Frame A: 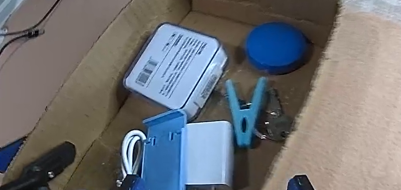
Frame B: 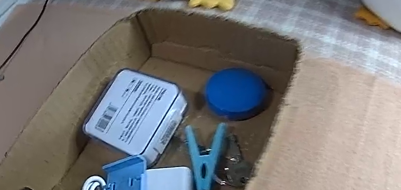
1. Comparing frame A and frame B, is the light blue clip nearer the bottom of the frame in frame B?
Yes
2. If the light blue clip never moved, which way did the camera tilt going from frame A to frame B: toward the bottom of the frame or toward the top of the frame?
Toward the top of the frame
